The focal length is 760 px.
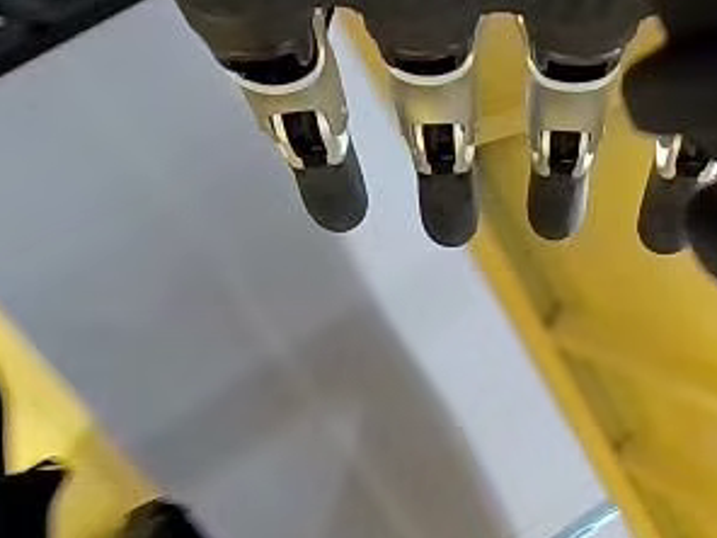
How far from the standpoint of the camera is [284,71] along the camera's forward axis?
5.75 inches

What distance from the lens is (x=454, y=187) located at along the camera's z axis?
7.77 inches

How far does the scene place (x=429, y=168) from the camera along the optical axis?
19.2 centimetres

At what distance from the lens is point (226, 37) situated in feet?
0.402

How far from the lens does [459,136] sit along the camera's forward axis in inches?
7.20

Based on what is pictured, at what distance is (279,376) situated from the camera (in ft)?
3.136

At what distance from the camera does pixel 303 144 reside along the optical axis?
6.66 inches
